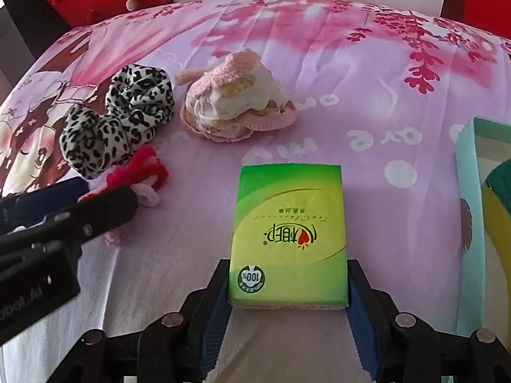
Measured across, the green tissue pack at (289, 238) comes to 5 cm.
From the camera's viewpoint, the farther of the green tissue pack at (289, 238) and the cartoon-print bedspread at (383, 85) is the cartoon-print bedspread.
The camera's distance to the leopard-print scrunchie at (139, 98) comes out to 16 cm.
